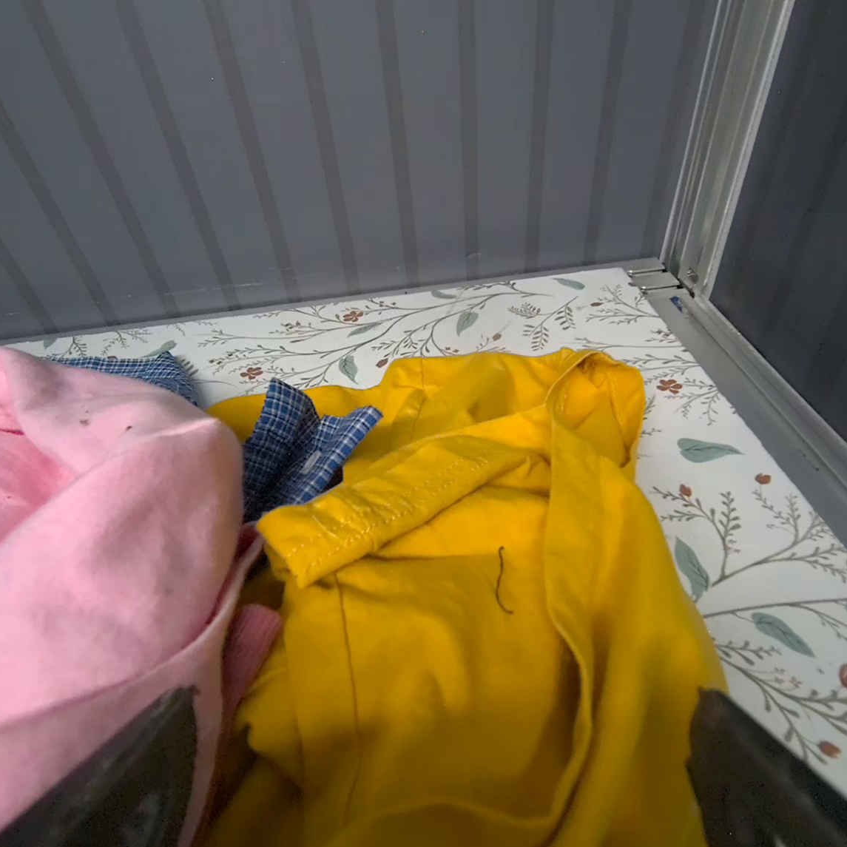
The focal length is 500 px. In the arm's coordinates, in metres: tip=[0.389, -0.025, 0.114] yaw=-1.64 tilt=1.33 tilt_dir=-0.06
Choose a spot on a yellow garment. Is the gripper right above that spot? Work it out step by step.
Yellow garment: pixel (472, 697)
Going straight down, the gripper lands at: (446, 777)
Offset right in the image ≈ 0.007 m
Offset up in the image ≈ 0.019 m
Image right, in the arm's axes = (cos(yaw), sin(yaw)) = (cos(-1.64), sin(-1.64)) = (-0.069, -0.998)
Image up, in the arm's axes = (-sin(yaw), cos(yaw)) = (0.998, -0.069)
Move = offset right · image right + offset up · image up = 0.007 · (-0.069, -0.998) + 0.019 · (0.998, -0.069) = (0.018, -0.008) m
Goal = tip + move = (0.389, -0.025) + (0.018, -0.008) = (0.407, -0.033) m
Length of the move = √(0.018² + (-0.008)²) = 0.01970 m
Lined up (within 0.02 m)? 0.01970 < 0.02, so yes
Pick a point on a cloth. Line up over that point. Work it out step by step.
Cloth: pixel (299, 448)
Going straight down, the gripper lands at: (446, 777)
Offset right in the image ≈ -0.071 m
Offset up in the image ≈ 0.143 m
Image right, in the arm's axes = (cos(yaw), sin(yaw)) = (cos(-1.64), sin(-1.64)) = (-0.069, -0.998)
Image up, in the arm's axes = (-sin(yaw), cos(yaw)) = (0.998, -0.069)
Move = offset right · image right + offset up · image up = -0.071 · (-0.069, -0.998) + 0.143 · (0.998, -0.069) = (0.148, 0.061) m
Goal = tip + move = (0.389, -0.025) + (0.148, 0.061) = (0.537, 0.036) m
Length of the move = √(0.148² + 0.061²) = 0.160 m
Lined up before the move (within 0.02 m)? 0.160 ≥ 0.02, so no
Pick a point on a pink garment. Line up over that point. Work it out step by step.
Pink garment: pixel (4, 559)
Going straight down, the gripper lands at: (446, 777)
Offset right in the image ≈ -0.089 m
Offset up in the image ≈ 0.025 m
Image right, in the arm's axes = (cos(yaw), sin(yaw)) = (cos(-1.64), sin(-1.64)) = (-0.069, -0.998)
Image up, in the arm's axes = (-sin(yaw), cos(yaw)) = (0.998, -0.069)
Move = offset right · image right + offset up · image up = -0.089 · (-0.069, -0.998) + 0.025 · (0.998, -0.069) = (0.031, 0.087) m
Goal = tip + move = (0.389, -0.025) + (0.031, 0.087) = (0.420, 0.062) m
Length of the move = √(0.031² + 0.087²) = 0.092 m
Lined up before the move (within 0.02 m)? 0.092 ≥ 0.02, so no
